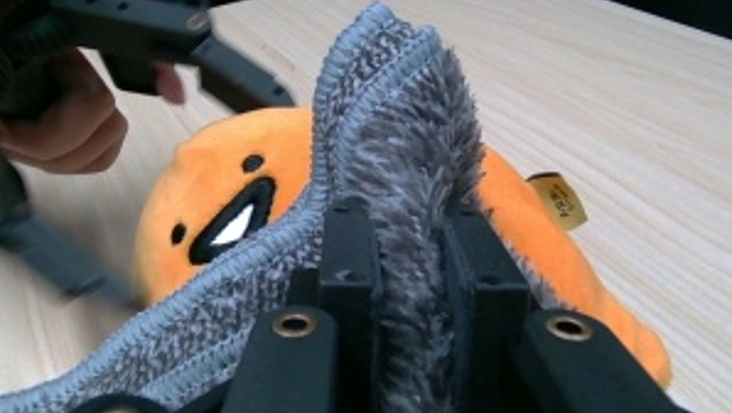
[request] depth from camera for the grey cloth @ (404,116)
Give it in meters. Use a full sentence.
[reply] The grey cloth @ (404,116) lies at roughly 0.091 m from the camera.
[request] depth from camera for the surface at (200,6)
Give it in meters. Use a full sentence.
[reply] The surface at (200,6) lies at roughly 0.174 m from the camera.
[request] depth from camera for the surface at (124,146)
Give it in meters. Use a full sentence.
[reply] The surface at (124,146) lies at roughly 0.329 m from the camera.
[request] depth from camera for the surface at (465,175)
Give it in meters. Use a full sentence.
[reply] The surface at (465,175) lies at roughly 0.098 m from the camera.
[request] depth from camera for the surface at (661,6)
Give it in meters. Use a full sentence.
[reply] The surface at (661,6) lies at roughly 1.385 m from the camera.
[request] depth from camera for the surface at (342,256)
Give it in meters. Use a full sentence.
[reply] The surface at (342,256) lies at roughly 0.077 m from the camera.
